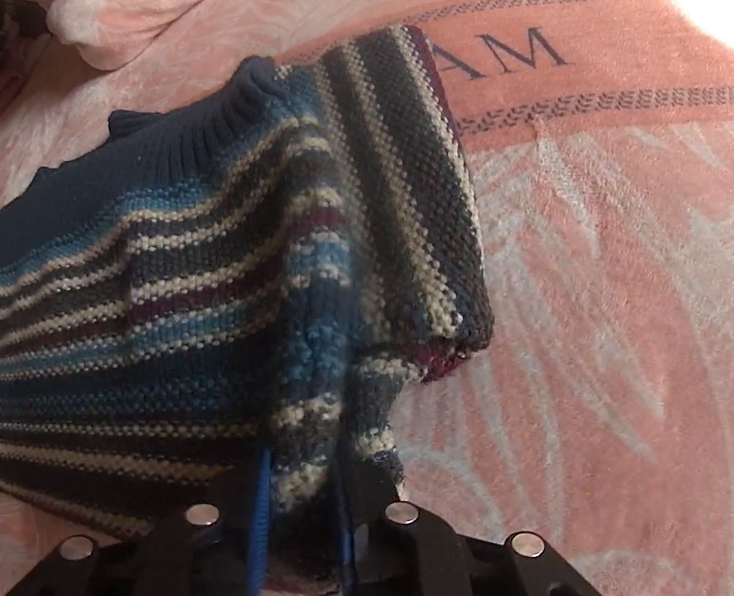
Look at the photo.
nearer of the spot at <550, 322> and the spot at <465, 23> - The spot at <550, 322>
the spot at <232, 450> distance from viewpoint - 14.1 cm
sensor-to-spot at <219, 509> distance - 7.4 cm
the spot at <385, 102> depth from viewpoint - 16.7 cm
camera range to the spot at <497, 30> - 20.9 cm
